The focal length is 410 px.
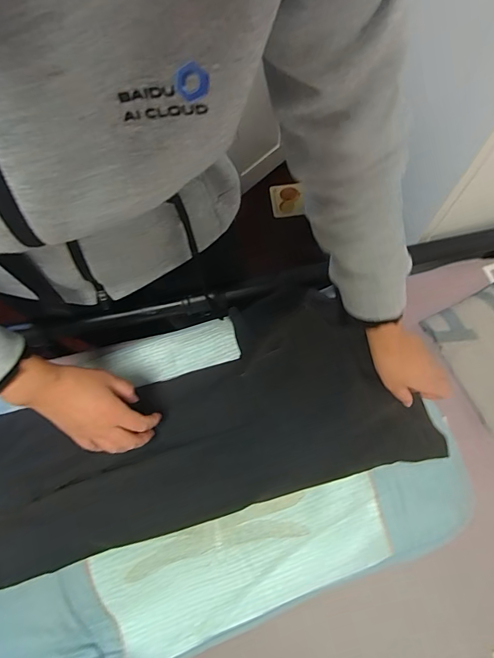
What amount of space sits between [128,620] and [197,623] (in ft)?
0.32

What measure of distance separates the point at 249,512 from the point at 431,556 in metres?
0.29

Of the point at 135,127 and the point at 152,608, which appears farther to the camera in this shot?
the point at 152,608

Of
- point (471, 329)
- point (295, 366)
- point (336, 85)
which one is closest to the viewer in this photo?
point (336, 85)

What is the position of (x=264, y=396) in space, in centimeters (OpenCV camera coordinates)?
(2.6, 9.8, 59.8)

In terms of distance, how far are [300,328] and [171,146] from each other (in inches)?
15.69

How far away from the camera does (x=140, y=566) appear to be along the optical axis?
586mm

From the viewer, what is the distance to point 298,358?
0.59 meters

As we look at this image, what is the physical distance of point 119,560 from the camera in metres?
0.58

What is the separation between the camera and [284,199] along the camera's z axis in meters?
1.58

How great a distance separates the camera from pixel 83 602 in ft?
1.90

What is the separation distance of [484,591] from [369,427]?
0.961 feet

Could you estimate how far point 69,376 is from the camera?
0.48m

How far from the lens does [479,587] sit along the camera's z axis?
59.5cm

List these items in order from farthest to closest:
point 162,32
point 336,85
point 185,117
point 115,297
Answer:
point 115,297 > point 336,85 > point 185,117 > point 162,32

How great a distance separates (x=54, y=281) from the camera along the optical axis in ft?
1.46

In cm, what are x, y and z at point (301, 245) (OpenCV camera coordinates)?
(20.9, -31.7, 154.7)

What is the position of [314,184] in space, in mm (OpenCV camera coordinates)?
(61, -130, 365)

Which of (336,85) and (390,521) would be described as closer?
(336,85)

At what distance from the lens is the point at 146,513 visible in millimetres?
591

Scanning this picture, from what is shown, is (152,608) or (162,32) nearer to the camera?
(162,32)

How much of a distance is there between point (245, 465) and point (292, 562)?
172 mm

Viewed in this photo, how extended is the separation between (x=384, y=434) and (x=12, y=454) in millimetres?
522
